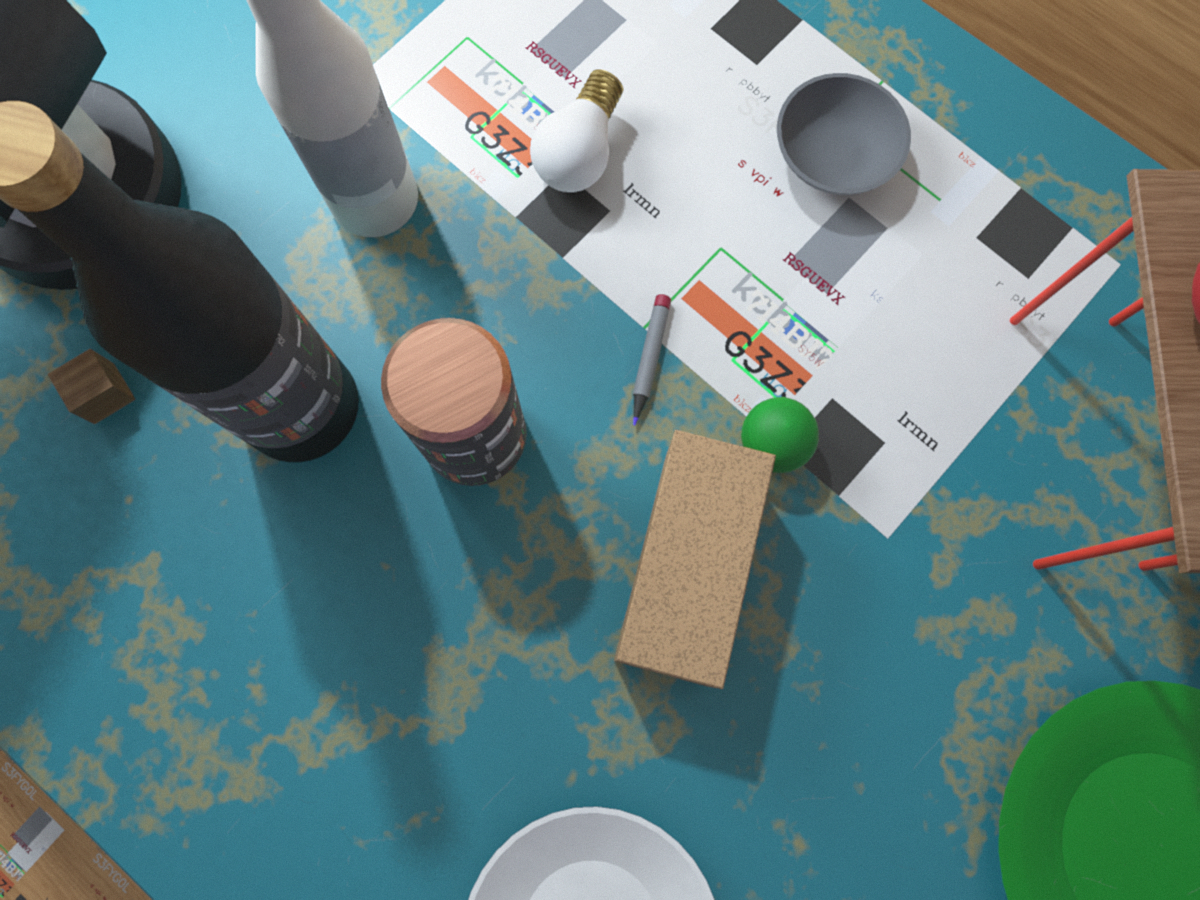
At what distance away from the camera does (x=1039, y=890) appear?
51.4 cm

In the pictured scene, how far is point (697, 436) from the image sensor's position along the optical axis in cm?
51.4

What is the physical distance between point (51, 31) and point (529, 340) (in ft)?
1.005

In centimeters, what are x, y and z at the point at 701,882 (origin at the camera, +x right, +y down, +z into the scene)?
(5.5, 23.6, 50.3)

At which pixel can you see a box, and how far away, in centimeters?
[696,560], 49.9 centimeters

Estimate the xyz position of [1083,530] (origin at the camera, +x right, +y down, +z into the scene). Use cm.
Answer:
(30.0, 5.0, 57.2)

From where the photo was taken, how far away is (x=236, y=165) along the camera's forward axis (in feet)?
2.048

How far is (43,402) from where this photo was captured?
585 millimetres

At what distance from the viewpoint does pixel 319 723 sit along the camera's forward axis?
21.34 inches

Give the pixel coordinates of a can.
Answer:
(456, 400)

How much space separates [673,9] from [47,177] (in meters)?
0.483

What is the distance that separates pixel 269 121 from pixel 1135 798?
69.3cm

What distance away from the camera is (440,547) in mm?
566

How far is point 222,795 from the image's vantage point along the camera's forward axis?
1.747 ft

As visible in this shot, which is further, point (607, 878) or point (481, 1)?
point (481, 1)

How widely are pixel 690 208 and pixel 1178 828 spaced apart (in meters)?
0.476

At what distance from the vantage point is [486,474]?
54.7cm

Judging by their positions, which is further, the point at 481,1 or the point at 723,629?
the point at 481,1
